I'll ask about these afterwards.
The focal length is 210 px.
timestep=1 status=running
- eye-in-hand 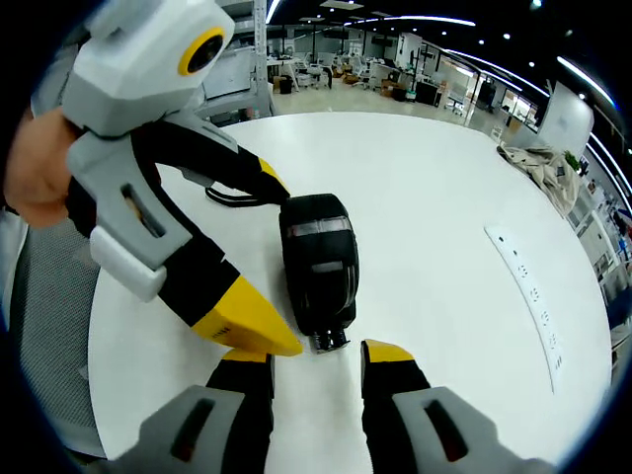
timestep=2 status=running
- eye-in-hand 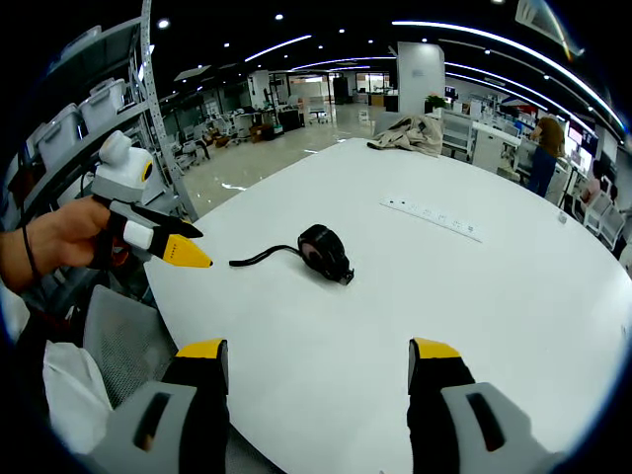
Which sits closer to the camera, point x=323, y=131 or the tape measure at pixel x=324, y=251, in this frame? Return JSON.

{"answer": "tape measure at pixel x=324, y=251"}

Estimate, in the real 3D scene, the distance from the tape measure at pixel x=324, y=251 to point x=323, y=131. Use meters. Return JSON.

{"answer_m": 4.710}

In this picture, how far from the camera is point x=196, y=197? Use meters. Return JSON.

{"answer_m": 2.542}

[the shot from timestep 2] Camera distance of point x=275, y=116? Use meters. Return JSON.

{"answer_m": 4.313}

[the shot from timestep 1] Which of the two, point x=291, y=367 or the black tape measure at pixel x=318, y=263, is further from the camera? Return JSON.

{"answer": "point x=291, y=367"}

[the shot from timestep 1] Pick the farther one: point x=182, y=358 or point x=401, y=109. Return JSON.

{"answer": "point x=401, y=109"}

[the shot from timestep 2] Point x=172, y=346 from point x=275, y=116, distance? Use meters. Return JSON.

{"answer_m": 5.231}

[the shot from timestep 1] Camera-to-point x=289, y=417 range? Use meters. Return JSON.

{"answer_m": 0.117}

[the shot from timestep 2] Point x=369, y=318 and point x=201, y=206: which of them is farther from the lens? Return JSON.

{"answer": "point x=201, y=206"}

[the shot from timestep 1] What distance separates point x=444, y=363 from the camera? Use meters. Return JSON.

{"answer_m": 0.141}

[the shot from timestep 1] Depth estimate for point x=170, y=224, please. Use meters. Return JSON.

{"answer_m": 0.062}

